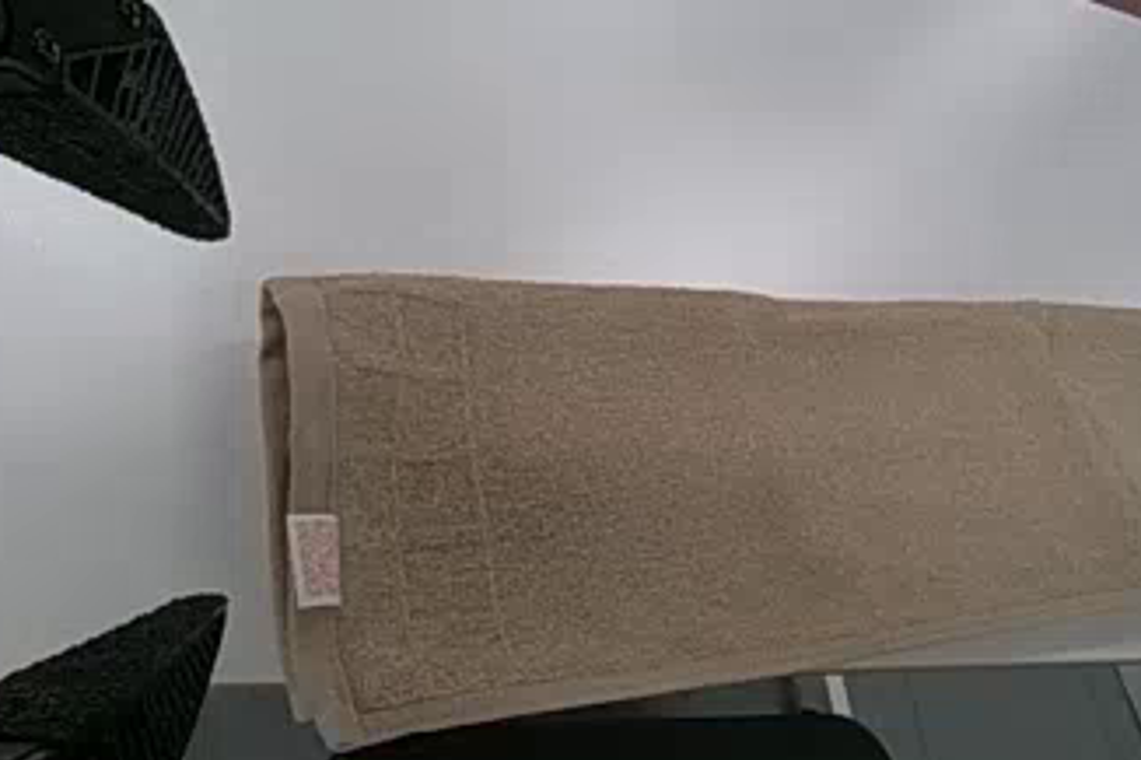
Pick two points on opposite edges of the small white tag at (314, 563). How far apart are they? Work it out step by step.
Real size: about 3.0 cm
Edge pixels: (312, 515), (316, 606)
Size in pixels = sqrt((316 - 312)^2 + (606 - 515)^2) = 91 px
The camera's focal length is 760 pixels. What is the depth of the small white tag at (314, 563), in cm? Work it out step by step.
Distance = focal length * real size / size in pixels = 760 * 3.0 / 91 = 25.1 cm
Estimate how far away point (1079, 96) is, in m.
0.603
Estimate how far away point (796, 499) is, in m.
0.324
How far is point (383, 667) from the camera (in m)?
0.240
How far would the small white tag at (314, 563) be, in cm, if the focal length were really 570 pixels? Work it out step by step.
Distance = focal length * real size / size in pixels = 570 * 3.0 / 91 = 18.8 cm
